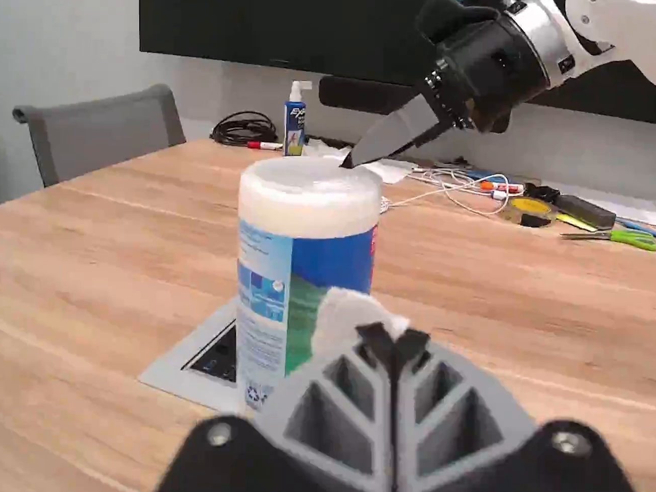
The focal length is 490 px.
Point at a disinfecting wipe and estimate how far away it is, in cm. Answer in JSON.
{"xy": [306, 213], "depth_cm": 32.4}
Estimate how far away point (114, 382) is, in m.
0.424
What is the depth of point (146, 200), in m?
0.849
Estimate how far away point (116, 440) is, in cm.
36.4
